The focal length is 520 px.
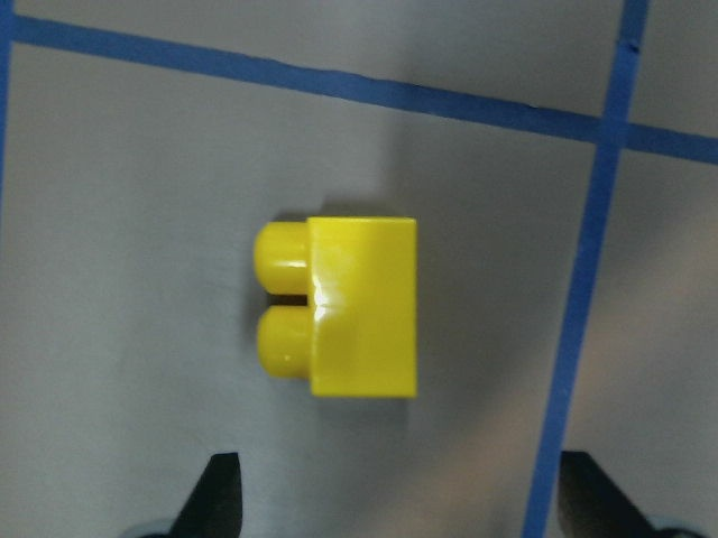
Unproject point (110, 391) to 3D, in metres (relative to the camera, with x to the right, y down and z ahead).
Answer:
(-0.103, 0.050, 0.214)

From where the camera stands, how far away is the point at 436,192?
207mm

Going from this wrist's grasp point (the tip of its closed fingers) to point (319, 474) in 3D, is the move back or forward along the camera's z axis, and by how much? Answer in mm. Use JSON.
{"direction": "forward", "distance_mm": 59}

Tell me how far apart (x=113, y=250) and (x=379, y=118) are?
0.386 ft

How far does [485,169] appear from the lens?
0.206m

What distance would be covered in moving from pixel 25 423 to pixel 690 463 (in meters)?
0.281

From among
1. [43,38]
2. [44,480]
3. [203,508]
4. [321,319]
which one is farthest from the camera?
[44,480]

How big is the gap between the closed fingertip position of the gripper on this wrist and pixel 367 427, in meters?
0.059

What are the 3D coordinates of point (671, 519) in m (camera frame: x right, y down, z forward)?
(0.134, 0.108, 0.225)

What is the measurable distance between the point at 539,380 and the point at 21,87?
236 millimetres

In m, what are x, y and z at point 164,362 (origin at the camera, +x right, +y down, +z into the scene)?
(-0.081, 0.037, 0.213)

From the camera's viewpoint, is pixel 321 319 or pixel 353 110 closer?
pixel 321 319

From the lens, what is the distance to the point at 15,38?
19.6 cm

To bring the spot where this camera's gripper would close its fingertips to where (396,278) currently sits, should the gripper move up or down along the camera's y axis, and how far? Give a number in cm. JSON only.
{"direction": "up", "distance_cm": 5.5}

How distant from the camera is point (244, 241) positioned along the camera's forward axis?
0.681 ft

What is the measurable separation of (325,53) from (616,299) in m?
0.153

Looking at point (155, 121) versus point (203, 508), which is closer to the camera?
point (203, 508)

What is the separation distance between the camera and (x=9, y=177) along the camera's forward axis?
0.666 ft

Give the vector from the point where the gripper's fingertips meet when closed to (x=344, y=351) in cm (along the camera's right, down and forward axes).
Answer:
(-1.8, -3.0, 1.6)

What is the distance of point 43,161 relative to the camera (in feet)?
0.664

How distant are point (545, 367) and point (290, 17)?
172 millimetres

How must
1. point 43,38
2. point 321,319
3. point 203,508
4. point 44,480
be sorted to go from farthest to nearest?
point 44,480
point 43,38
point 321,319
point 203,508

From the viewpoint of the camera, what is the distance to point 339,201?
0.676 feet

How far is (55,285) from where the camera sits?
208mm

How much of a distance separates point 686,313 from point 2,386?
28.3cm

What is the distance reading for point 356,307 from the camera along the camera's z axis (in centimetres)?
17.5

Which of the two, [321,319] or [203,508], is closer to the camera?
[203,508]
